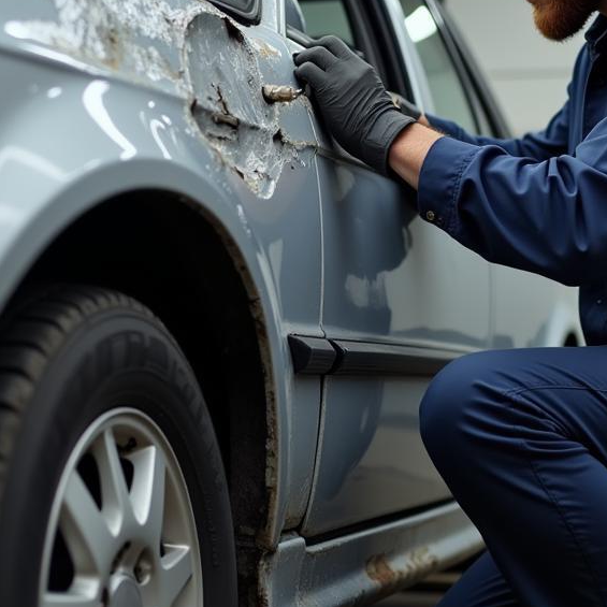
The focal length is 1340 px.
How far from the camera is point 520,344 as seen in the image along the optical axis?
303 cm

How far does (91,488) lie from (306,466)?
433 mm

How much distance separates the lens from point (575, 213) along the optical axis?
1.76 metres

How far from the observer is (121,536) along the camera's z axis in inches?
51.8

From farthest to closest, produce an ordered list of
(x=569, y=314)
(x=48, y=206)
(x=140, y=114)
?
(x=569, y=314), (x=140, y=114), (x=48, y=206)

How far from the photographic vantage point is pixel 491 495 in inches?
68.3

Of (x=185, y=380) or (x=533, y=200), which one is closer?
(x=185, y=380)

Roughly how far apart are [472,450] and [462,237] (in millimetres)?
307

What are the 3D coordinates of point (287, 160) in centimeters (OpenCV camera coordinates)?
(-2, -18, 174)

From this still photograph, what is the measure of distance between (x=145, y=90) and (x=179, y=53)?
120 millimetres

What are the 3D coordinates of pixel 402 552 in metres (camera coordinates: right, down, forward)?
(0.17, 0.43, 2.30)

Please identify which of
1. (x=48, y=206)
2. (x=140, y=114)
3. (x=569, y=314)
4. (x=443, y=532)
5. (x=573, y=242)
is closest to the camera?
(x=48, y=206)

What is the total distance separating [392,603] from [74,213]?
2.96 m

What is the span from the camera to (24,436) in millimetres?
1147

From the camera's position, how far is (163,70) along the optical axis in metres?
1.46

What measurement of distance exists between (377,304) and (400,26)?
0.88 meters

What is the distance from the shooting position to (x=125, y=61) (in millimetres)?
1378

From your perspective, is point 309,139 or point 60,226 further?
point 309,139

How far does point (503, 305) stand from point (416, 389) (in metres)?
0.72

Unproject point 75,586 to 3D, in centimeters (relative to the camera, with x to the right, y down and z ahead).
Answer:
(-21, 26, 126)

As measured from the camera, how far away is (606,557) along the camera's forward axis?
1677 millimetres

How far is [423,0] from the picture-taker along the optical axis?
3.25 meters
